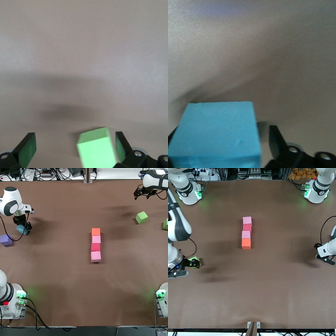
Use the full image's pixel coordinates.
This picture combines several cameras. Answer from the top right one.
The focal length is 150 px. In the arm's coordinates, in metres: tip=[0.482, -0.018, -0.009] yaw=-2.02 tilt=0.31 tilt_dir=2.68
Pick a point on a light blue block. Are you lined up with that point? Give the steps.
Light blue block: at (217, 137)
Where the gripper would land: (228, 133)
Offset right in the picture ≈ -0.003 m
Offset up in the picture ≈ 0.041 m, ignoring height (the point only appears below the landing spot because of the viewpoint)
Picture right, in the arm's axes = (cos(yaw), sin(yaw)) = (cos(-2.02), sin(-2.02)) = (-0.434, -0.901)
Picture up, in the arm's axes = (-sin(yaw), cos(yaw)) = (0.901, -0.434)
Move = offset right · picture right + offset up · picture up = -0.003 · (-0.434, -0.901) + 0.041 · (0.901, -0.434) = (0.038, -0.015) m
Goal = tip + move = (0.482, -0.018) + (0.038, -0.015) = (0.520, -0.033) m
Length of the move = √(0.038² + (-0.015)²) = 0.041 m
Lined up (within 0.02 m)? 0.041 ≥ 0.02, so no
